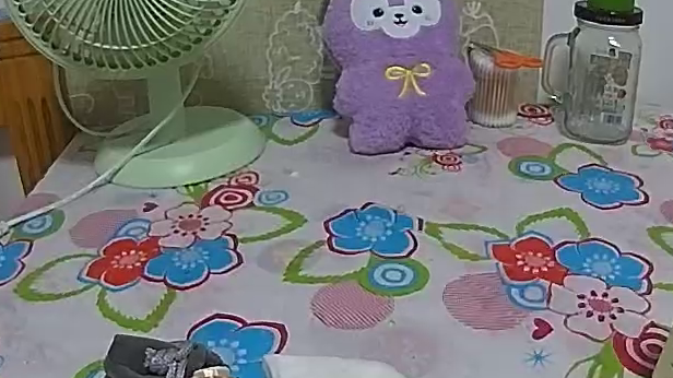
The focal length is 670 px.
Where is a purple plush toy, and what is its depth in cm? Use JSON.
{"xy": [391, 25], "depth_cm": 64.0}
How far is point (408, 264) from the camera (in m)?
0.47
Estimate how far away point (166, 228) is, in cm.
52.2
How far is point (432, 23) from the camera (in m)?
0.65
